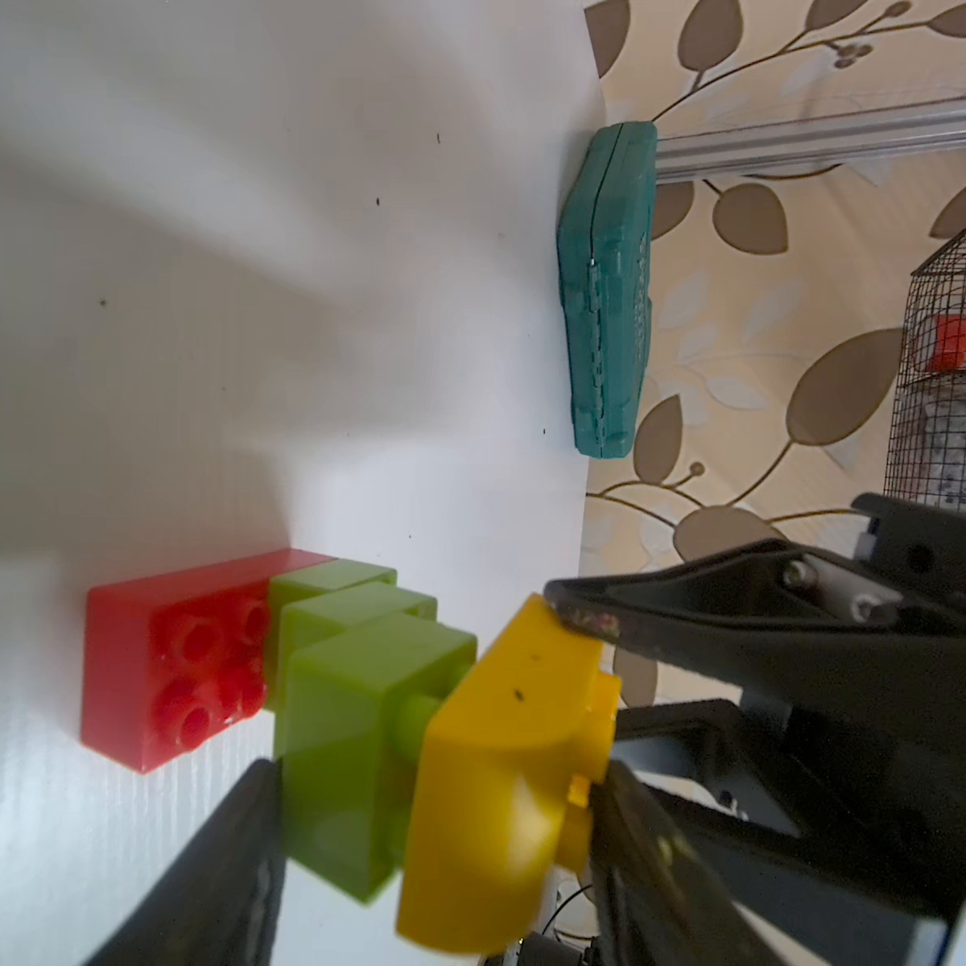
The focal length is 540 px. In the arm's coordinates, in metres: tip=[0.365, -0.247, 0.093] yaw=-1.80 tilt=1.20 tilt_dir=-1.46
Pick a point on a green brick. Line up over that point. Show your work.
Green brick: pixel (363, 711)
Where the gripper would land: (219, 722)
Gap right in the picture ~ -0.015 m, after correcting for the viewing angle (in raw pixels, the point is right of the landing spot)
Gap up in the picture ~ 0.020 m
Picture right, in the arm's axes = (cos(yaw), sin(yaw)) = (cos(-1.80), sin(-1.80)) = (-0.227, -0.974)
Picture up, in the arm's axes = (-sin(yaw), cos(yaw)) = (0.974, -0.227)
Move = gap right * picture right + gap up * picture up = -0.015 * (-0.227, -0.974) + 0.020 * (0.974, -0.227) = (0.023, 0.010) m
Target = tip + move = (0.365, -0.247) + (0.023, 0.010) = (0.388, -0.237) m
Distance to move = sqrt(0.023**2 + 0.010**2) = 0.025 m
Lined up before moving (within 0.02 m)? 0.025 >= 0.02, so no
